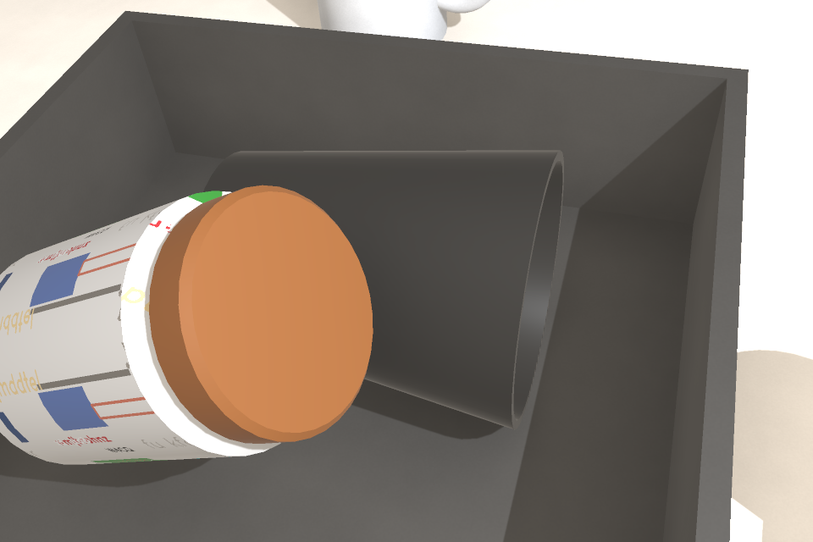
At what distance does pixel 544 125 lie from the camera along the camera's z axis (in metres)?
0.348

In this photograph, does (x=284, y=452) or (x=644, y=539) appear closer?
(x=644, y=539)

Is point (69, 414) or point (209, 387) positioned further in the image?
point (69, 414)

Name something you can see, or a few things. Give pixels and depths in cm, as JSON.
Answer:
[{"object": "cup", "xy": [439, 260], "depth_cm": 24.6}]

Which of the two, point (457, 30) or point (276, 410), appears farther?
point (457, 30)

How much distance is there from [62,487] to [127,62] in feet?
0.599

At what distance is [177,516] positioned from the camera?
0.284 metres

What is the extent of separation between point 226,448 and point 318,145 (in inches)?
8.18

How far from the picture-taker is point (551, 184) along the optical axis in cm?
30.1

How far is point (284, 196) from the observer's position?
0.214 metres

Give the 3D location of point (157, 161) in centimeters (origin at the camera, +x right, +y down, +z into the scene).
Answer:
(-11.8, -5.2, 40.8)

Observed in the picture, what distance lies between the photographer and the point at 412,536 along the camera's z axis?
27.3cm

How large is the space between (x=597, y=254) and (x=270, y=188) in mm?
181

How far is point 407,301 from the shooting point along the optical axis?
0.250 meters

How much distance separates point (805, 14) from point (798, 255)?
194 mm

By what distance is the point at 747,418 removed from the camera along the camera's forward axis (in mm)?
298

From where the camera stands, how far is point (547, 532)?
27.1 cm

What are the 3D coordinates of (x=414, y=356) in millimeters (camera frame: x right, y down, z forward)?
(2, 26, 256)
